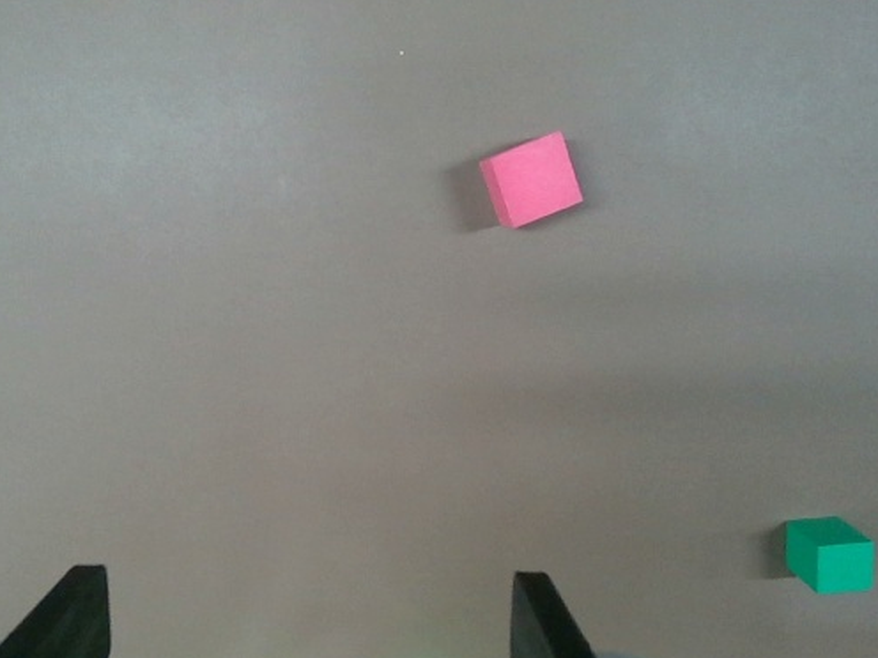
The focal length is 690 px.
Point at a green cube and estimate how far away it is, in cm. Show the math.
Location: (831, 554)
Edges: (830, 517), (830, 593)
Size in the image = 593 - 517 = 76 px
True size ~ 7.2 cm
Depth = focal length * true size / size in the image = 690 * 7.2 / 76 = 65.4 cm
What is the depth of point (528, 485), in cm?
66.7
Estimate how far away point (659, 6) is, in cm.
56.8
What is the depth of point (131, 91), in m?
0.599
